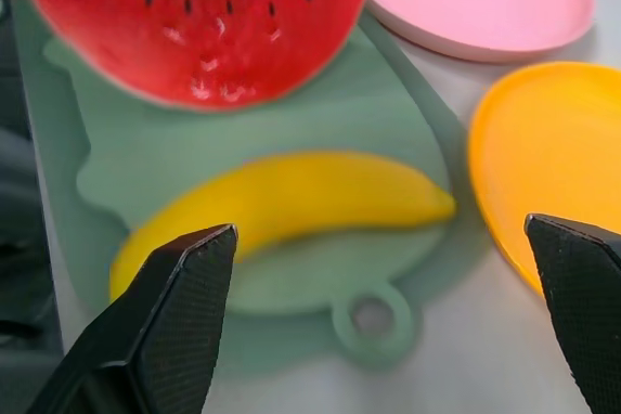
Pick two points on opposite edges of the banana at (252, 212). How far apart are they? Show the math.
Physical size ~ 12.8 cm
Edge pixels: (123, 244), (420, 172)
Apparent size = sqrt((420 - 123)**2 + (244 - 172)**2) = 306 px
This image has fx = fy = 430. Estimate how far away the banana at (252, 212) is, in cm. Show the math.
Distance from the camera = focal length * physical size / apparent size = 430 * 12.8 / 306 = 18.0 cm
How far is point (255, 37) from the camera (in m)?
0.213
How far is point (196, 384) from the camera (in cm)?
7.4
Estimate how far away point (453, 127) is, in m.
0.251
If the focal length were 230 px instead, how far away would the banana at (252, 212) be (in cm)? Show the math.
Distance from the camera = focal length * physical size / apparent size = 230 * 12.8 / 306 = 9.6 cm
